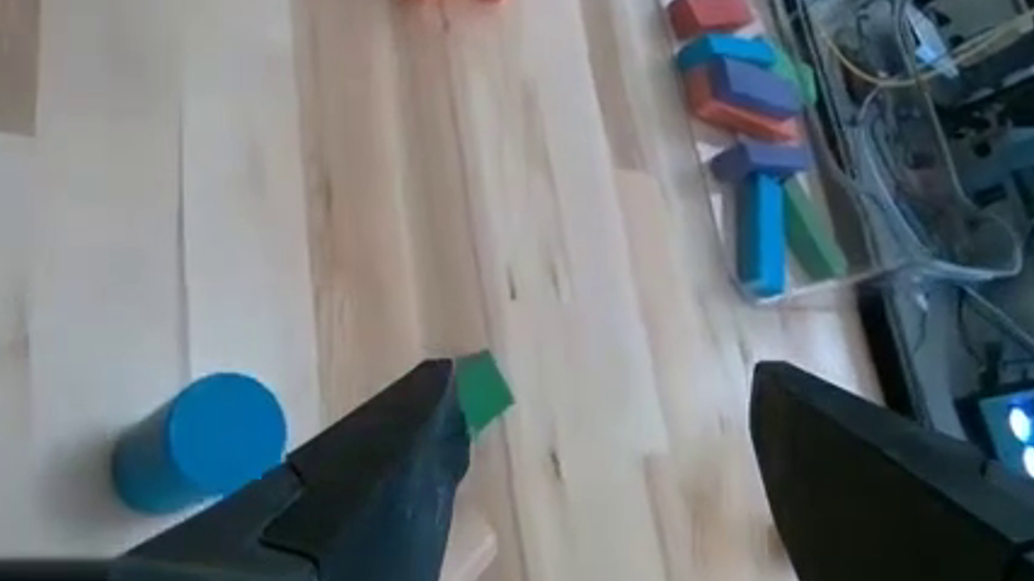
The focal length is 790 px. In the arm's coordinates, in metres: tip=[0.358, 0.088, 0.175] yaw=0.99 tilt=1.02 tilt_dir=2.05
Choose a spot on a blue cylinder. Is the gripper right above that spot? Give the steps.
Blue cylinder: pixel (202, 449)
Going straight down, the gripper lands at: (208, 536)
Error right in the image ≈ -0.023 m
Error up in the image ≈ 0.011 m
Image right, in the arm's axes = (cos(yaw), sin(yaw)) = (cos(0.99), sin(0.99)) = (0.549, 0.836)
Image up, in the arm's axes = (-sin(yaw), cos(yaw)) = (-0.836, 0.549)
Move = error right × image right + error up × image up = -0.023 × (0.549, 0.836) + 0.011 × (-0.836, 0.549) = (-0.022, -0.013) m
Goal = tip + move = (0.358, 0.088) + (-0.022, -0.013) = (0.336, 0.075) m
Length of the move = √((-0.022)² + (-0.013)²) = 0.026 m
Lined up (within 0.02 m)? 0.026 ≥ 0.02, so no
